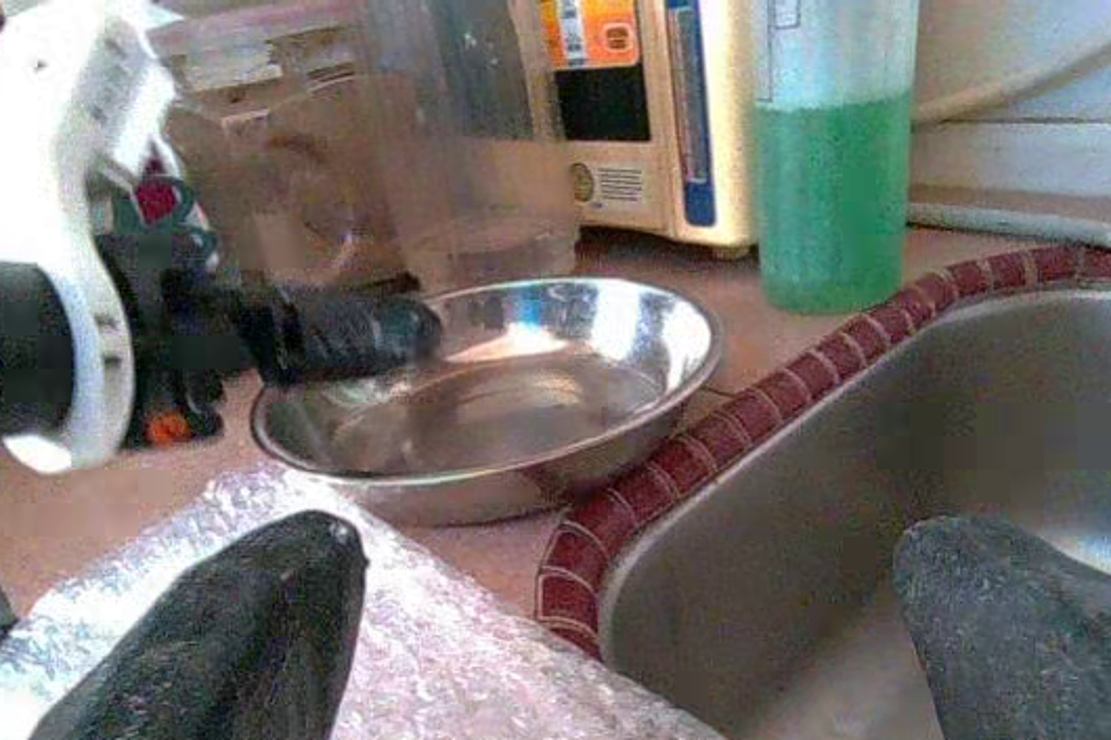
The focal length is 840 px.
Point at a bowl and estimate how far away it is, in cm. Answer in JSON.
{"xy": [554, 386], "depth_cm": 33.4}
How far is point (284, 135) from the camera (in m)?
0.393
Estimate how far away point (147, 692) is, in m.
0.063
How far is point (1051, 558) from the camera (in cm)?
8.0
